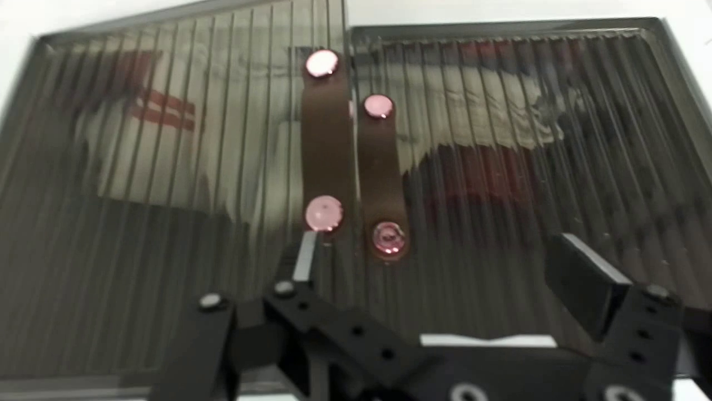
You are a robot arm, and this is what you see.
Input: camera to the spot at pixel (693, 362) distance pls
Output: The depth is 11.4 cm.
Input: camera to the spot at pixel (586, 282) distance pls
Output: The depth is 13.4 cm.
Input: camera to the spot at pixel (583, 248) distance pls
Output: The depth is 14.2 cm.
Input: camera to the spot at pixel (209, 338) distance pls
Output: The depth is 9.4 cm.
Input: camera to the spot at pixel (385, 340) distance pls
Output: The depth is 8.9 cm.
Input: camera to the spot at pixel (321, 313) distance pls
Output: The depth is 10.3 cm.
